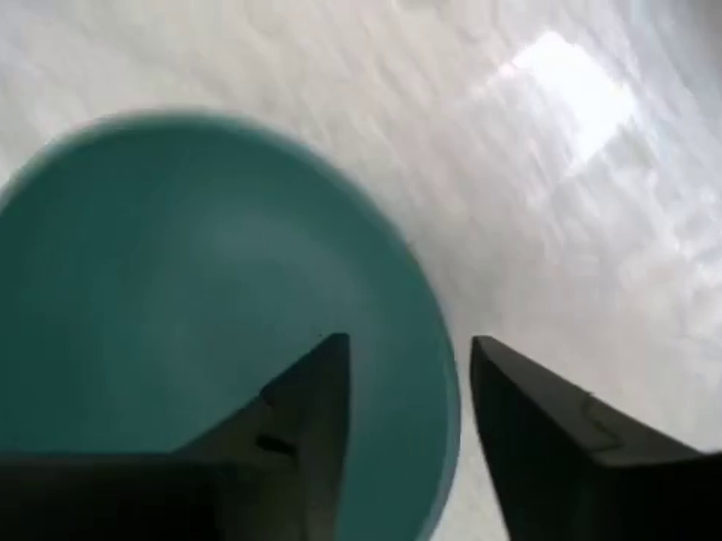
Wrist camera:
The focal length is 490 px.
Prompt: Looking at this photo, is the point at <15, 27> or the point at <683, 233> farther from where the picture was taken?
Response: The point at <15, 27>

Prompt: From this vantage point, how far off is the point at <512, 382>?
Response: 8.1 centimetres

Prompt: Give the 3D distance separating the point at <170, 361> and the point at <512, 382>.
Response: 11.9 centimetres

